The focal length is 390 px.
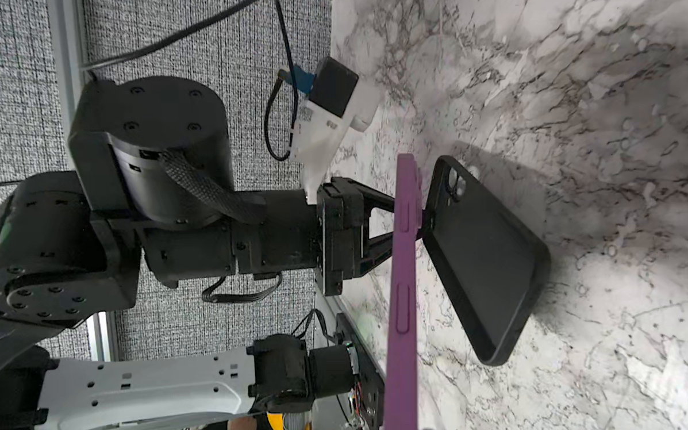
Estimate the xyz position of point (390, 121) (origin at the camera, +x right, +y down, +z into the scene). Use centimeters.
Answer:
(5.5, -9.7, 43.4)

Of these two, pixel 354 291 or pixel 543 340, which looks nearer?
pixel 543 340

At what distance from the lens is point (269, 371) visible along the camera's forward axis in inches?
19.23

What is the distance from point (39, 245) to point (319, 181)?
6.33 inches

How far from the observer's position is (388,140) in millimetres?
439

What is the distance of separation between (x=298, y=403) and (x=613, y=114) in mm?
462

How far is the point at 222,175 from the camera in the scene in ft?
0.752

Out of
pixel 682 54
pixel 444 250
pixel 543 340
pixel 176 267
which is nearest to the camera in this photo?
pixel 682 54

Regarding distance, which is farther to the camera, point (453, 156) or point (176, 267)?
point (453, 156)

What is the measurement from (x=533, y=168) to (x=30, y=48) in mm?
748

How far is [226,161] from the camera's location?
0.229 metres

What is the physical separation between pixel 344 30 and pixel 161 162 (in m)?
0.475

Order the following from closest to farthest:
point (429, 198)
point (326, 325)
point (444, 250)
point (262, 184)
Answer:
point (444, 250) < point (429, 198) < point (326, 325) < point (262, 184)

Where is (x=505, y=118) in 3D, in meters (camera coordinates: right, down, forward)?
(0.107, -0.059, 0.244)

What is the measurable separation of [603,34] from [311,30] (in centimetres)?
64.3

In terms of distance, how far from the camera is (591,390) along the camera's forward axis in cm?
17.7

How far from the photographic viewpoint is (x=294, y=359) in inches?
19.98

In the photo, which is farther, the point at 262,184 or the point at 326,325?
the point at 262,184

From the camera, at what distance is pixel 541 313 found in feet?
0.692

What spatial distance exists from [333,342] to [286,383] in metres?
0.145

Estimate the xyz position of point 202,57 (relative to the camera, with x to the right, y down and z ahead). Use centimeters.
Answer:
(-23.3, -25.0, 71.8)

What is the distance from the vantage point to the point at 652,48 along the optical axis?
15.0 centimetres

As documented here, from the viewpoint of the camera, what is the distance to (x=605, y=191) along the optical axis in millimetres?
171
